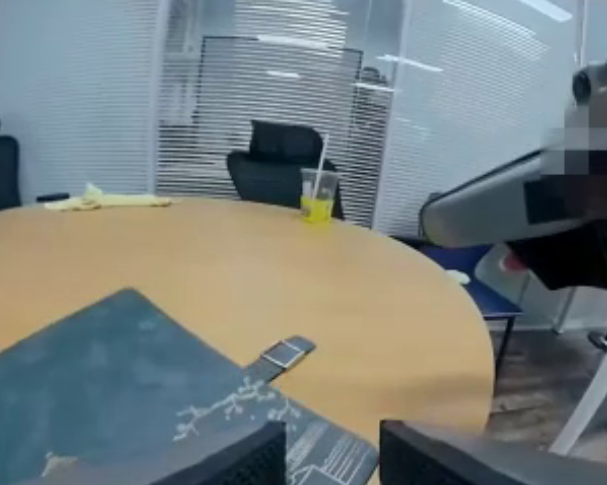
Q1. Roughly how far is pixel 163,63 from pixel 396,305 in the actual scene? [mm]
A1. Roughly 1487 mm.

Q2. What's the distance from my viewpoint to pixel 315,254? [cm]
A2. Roughly 48.2 cm.

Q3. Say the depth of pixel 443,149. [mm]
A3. 1397 mm.

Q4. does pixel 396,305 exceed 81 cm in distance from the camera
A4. no

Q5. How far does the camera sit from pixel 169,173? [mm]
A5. About 1406 mm from the camera.

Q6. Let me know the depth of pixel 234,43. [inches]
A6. Estimated at 49.7 in.

